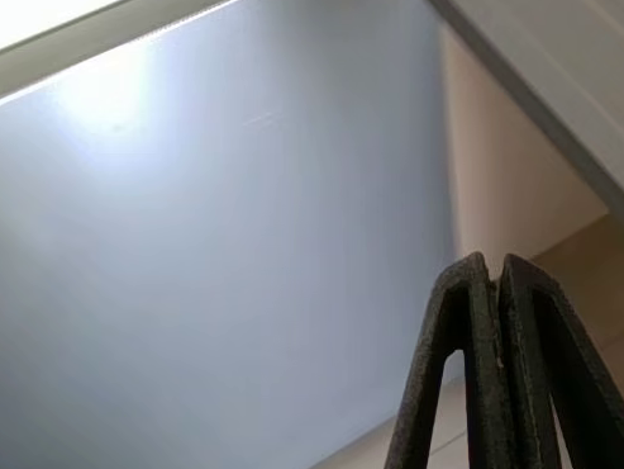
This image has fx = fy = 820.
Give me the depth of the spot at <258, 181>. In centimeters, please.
84.4 cm.
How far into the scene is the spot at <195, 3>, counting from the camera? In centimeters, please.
It's 71.7 cm away.
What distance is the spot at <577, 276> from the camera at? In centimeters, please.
Looks like 139.1 cm.
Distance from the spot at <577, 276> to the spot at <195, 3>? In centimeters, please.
~91.2 cm
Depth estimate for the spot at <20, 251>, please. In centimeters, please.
76.5 cm, roughly.
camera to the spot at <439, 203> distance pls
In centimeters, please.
I'd estimate 99.6 cm.
